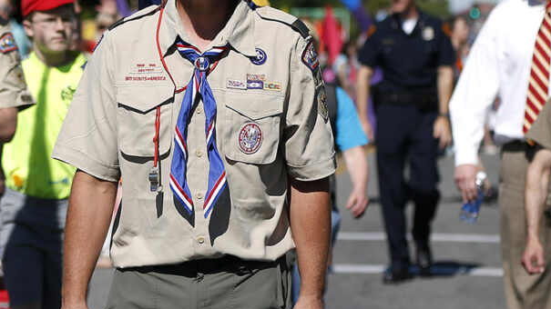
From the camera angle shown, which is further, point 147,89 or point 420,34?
point 420,34

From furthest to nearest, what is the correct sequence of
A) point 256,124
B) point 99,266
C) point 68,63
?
point 99,266 > point 68,63 > point 256,124

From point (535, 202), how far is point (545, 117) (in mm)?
508

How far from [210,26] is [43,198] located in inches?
197

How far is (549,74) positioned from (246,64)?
247 inches

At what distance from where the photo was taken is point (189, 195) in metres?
8.15

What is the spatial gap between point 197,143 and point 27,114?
5.72m

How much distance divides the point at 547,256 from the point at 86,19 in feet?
203

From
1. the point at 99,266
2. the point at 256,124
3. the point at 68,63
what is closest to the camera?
the point at 256,124

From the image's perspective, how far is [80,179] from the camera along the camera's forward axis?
8.43 meters

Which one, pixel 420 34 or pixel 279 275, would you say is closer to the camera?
pixel 279 275

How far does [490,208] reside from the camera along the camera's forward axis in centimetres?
3443

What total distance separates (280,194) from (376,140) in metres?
15.6

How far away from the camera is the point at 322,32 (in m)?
63.6

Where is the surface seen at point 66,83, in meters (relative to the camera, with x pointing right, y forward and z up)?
(-1.02, 13.86, 0.35)

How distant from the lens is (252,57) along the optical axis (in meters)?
8.32

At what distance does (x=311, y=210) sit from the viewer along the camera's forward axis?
8466 millimetres

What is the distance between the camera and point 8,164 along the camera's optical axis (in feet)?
44.6

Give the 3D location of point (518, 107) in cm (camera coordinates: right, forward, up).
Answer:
(125, 1461, 24)

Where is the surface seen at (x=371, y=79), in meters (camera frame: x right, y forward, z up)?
(0.84, 24.94, 0.66)

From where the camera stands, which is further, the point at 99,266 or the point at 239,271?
the point at 99,266

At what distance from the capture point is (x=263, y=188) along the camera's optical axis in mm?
8330

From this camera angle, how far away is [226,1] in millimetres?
8423
